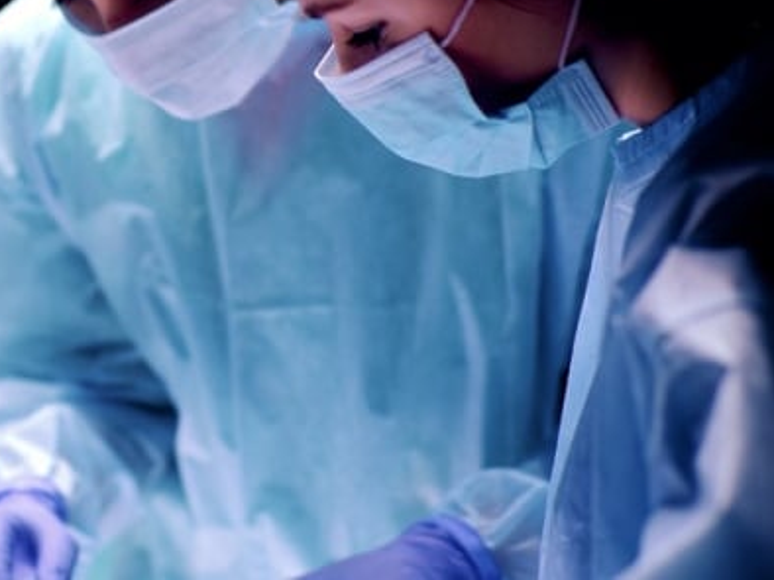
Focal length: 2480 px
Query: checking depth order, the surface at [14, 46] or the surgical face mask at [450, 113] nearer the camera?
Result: The surgical face mask at [450, 113].
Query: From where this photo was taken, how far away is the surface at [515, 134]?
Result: 121.4 cm.
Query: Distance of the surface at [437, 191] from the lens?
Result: 150.5 cm.
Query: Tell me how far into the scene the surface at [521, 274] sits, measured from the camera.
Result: 148.8 cm.
